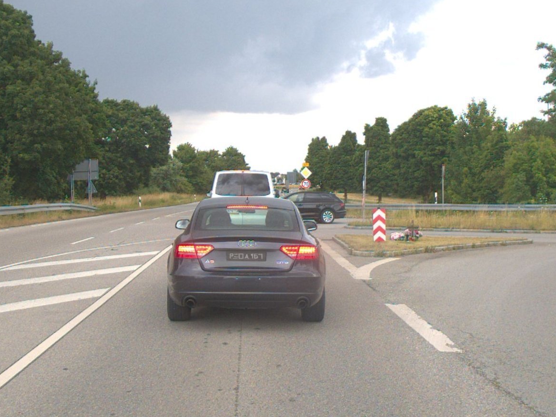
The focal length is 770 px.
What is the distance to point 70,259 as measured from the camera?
16306mm

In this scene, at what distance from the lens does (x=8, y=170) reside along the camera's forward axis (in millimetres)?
36950

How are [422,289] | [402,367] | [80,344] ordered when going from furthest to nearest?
1. [422,289]
2. [80,344]
3. [402,367]

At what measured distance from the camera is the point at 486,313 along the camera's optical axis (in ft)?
31.6

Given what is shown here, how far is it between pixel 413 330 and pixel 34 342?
13.1 feet

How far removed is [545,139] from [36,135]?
29796 mm

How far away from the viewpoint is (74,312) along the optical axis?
945 cm

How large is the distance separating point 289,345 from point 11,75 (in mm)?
38804

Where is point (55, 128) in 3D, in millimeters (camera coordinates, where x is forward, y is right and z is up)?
(41948, -12153, 4182)

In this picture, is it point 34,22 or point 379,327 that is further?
point 34,22

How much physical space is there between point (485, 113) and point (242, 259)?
5876cm

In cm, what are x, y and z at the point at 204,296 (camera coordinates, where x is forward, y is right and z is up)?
(801, -76, -87)

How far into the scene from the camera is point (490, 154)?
54.9 m

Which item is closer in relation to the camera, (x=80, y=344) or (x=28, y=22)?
(x=80, y=344)

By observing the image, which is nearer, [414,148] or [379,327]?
[379,327]

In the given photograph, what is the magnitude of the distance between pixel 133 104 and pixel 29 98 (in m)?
37.3

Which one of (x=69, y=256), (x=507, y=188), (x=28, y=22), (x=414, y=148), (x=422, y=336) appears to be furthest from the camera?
(x=414, y=148)

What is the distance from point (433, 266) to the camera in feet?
51.2

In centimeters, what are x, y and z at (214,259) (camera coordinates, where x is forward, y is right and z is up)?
(808, -66, -51)

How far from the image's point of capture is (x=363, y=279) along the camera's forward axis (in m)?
13.1

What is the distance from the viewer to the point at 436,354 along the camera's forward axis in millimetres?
7257

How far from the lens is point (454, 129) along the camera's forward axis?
231 feet

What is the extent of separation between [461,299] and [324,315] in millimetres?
3032
